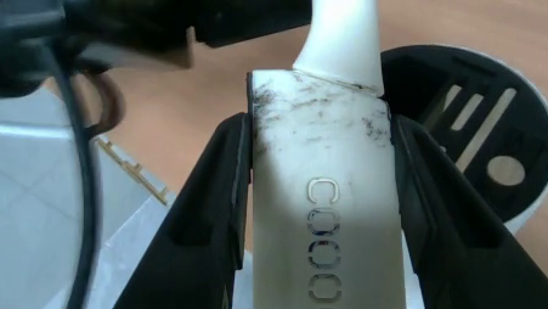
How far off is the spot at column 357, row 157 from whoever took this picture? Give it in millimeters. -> 109 mm.
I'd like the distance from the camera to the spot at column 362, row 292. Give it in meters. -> 0.105 m.
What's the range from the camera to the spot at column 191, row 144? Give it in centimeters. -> 58.1 cm.
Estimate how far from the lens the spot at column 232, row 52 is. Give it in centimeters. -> 66.2 cm.
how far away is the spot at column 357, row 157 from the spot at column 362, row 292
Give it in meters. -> 0.036 m.
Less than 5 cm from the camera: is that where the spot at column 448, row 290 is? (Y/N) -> N.
